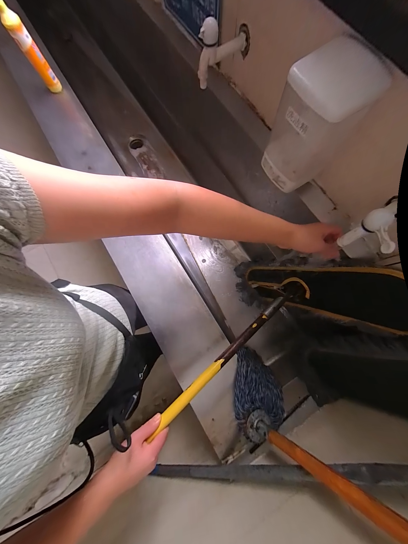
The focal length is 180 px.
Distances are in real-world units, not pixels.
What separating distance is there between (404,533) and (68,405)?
0.441m

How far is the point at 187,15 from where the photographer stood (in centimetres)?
48.8

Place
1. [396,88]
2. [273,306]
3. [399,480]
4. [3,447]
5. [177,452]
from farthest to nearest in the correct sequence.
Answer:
1. [177,452]
2. [273,306]
3. [399,480]
4. [396,88]
5. [3,447]

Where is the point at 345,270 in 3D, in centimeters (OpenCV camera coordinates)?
(32.3, -0.4, 41.5)

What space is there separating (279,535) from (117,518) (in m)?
0.565

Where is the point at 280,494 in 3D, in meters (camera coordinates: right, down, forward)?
(0.170, 0.491, 0.401)

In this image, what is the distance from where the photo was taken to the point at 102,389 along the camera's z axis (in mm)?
351

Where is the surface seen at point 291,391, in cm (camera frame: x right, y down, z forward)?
(27.3, 37.2, 56.3)

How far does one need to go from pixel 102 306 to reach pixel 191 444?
0.673 metres

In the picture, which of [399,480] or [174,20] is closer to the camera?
[399,480]

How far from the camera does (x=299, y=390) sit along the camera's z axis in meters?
0.568

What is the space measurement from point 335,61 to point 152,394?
4.114 ft

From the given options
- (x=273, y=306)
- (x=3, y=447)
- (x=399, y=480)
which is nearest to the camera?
(x=3, y=447)

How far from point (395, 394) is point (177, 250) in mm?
792

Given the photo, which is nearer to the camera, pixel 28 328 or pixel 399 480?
pixel 28 328

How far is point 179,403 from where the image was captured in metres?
0.412

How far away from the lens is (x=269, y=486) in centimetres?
43.0

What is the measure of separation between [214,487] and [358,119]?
0.915 metres

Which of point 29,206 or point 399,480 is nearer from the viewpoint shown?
point 29,206

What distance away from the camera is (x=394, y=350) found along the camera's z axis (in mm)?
365

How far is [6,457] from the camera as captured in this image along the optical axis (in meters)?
0.152

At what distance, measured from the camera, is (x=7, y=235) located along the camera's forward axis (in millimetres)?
156

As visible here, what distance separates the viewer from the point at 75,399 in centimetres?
21.7
